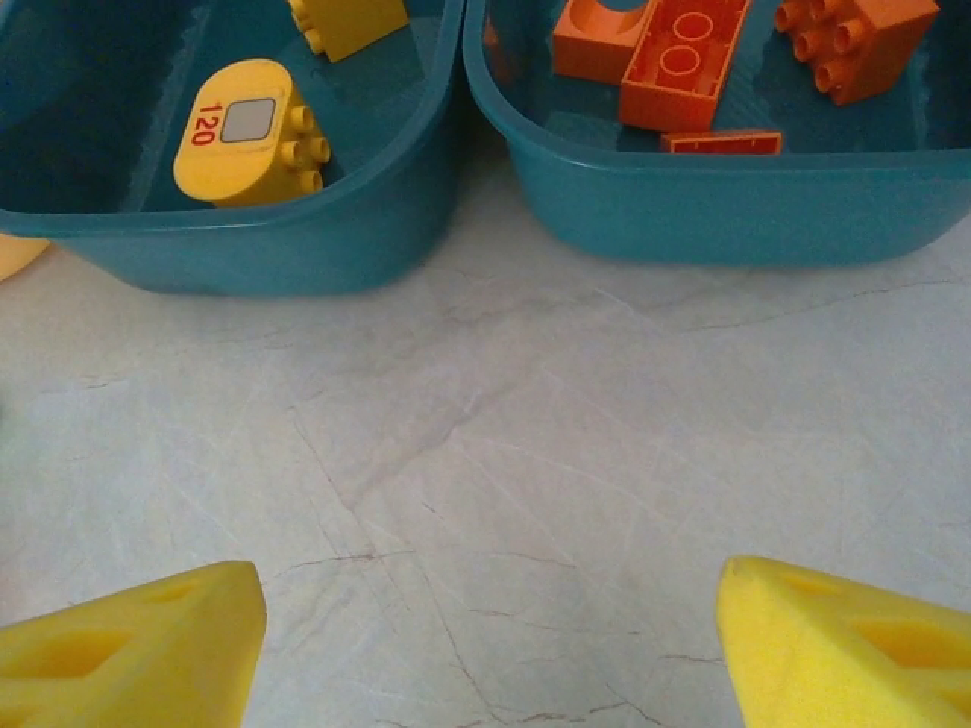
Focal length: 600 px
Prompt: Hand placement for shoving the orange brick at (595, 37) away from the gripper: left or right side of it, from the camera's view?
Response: left

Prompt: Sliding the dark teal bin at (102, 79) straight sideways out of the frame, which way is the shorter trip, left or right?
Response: left

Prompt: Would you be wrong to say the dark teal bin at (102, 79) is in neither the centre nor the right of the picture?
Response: no

